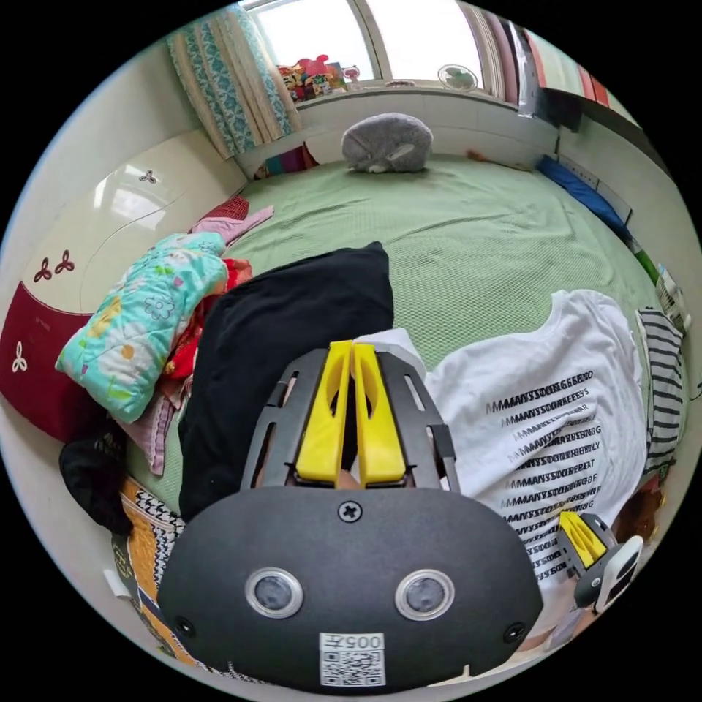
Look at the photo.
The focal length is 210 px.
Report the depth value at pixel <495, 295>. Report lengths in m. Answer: 0.381 m
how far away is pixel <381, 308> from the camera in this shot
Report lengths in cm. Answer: 27.5 cm
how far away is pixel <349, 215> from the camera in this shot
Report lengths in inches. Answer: 25.0 in
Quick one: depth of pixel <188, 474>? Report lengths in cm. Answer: 19.3 cm
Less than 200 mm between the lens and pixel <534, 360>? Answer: no
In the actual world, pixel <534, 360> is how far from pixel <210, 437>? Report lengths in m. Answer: 0.536 m
